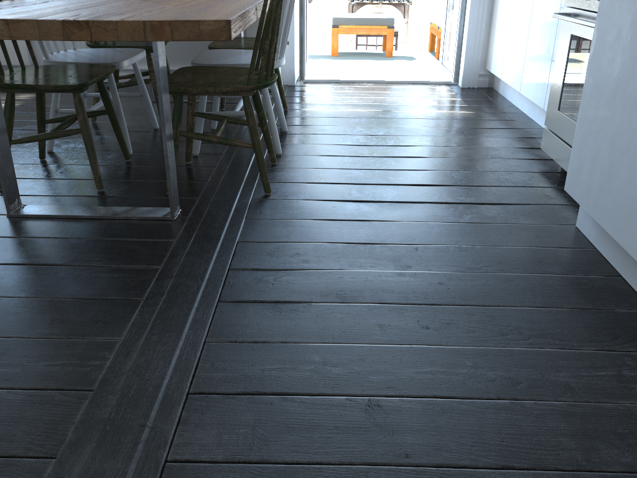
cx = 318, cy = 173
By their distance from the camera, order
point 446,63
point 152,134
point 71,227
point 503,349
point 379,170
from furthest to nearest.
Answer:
point 446,63 > point 152,134 > point 379,170 > point 71,227 > point 503,349

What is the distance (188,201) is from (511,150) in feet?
5.29

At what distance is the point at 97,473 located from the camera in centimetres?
101

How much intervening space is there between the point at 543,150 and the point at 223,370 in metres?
1.91

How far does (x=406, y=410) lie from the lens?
1.16 m

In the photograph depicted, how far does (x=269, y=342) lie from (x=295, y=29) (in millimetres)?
3032

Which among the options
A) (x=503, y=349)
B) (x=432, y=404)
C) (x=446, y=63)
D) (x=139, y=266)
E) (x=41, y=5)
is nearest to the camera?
(x=432, y=404)

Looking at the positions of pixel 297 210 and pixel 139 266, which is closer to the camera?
pixel 139 266

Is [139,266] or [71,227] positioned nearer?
[139,266]

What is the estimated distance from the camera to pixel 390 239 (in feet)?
6.13

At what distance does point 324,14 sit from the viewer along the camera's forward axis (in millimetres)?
11899

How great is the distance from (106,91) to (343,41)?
10.2 metres

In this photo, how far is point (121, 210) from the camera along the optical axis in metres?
2.03

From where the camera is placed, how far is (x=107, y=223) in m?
1.96

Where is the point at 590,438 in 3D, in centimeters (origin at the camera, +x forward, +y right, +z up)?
(110, 54, -53)

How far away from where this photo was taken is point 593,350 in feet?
4.42

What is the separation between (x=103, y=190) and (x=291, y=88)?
2056mm

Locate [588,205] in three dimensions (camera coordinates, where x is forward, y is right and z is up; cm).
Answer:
(174, 86, -10)

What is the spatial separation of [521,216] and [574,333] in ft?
2.30

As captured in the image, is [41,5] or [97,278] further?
[41,5]

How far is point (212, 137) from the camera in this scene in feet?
7.06

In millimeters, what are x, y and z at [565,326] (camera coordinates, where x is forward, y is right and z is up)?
(1431, 644, -399)

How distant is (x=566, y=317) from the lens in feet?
4.82
